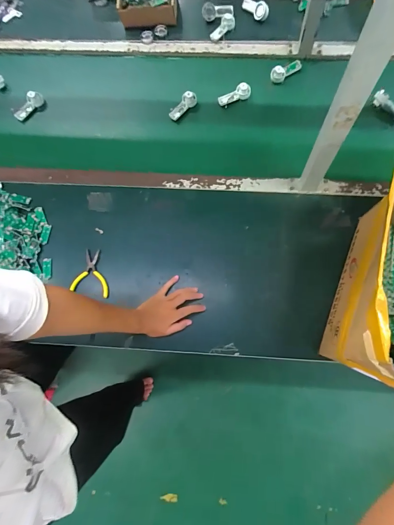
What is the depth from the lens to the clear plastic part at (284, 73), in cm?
80.6
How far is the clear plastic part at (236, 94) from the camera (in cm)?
79.5
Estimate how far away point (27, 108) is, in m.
0.767
